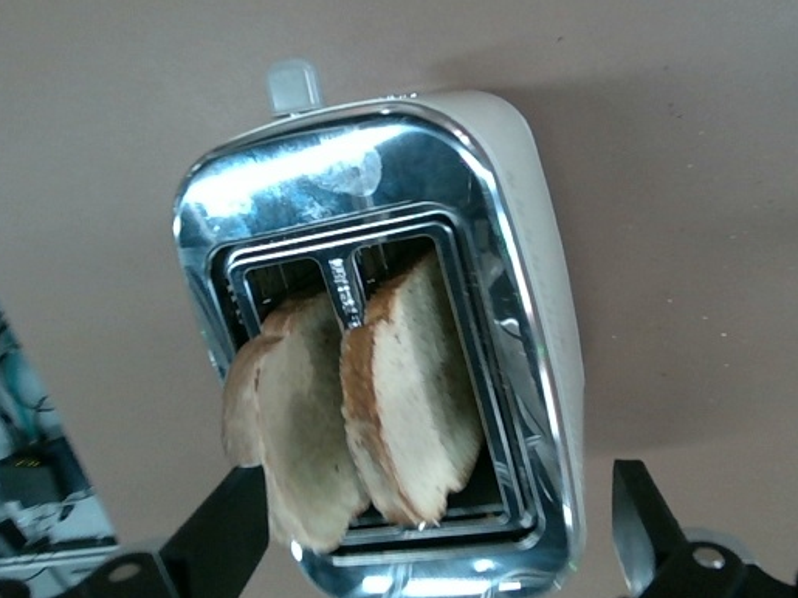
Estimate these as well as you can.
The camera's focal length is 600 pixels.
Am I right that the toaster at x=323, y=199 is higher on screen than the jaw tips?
Yes
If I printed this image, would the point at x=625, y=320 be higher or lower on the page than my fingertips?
Higher
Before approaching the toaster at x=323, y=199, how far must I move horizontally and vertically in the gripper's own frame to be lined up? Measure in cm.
Left by 5.3 centimeters, then up by 7.6 centimeters
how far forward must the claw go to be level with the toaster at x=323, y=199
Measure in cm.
8.3 centimeters
